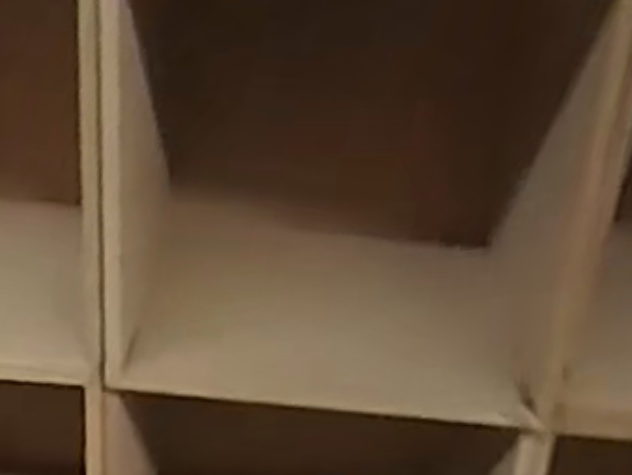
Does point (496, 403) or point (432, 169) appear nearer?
point (496, 403)

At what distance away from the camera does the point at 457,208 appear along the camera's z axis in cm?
34.9

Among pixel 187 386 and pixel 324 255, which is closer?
pixel 187 386

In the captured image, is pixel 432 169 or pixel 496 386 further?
pixel 432 169

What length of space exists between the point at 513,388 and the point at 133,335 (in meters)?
0.099

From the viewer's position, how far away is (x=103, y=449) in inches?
10.89

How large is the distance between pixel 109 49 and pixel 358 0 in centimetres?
15.8

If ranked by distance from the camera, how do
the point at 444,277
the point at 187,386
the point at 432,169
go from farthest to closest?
the point at 432,169 > the point at 444,277 > the point at 187,386

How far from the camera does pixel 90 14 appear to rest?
22.6cm

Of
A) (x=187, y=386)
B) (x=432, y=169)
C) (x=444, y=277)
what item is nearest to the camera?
(x=187, y=386)

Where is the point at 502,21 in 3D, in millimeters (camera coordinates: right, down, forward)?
(58, -67, 339)

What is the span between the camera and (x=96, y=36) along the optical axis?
22.7 centimetres

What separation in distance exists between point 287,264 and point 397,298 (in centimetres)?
3.4

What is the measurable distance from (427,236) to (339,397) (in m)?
0.098

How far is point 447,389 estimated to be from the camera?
275mm

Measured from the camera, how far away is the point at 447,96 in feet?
1.155

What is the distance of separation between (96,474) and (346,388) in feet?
0.234

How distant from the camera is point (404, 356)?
285 mm

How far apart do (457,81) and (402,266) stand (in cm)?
6.8

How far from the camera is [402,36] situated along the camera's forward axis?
14.28 inches

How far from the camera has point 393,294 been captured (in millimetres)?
306

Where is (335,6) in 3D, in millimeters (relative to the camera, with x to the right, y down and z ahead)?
(7, -80, 373)

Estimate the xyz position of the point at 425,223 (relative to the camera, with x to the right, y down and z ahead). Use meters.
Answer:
(0.036, -0.005, 0.355)
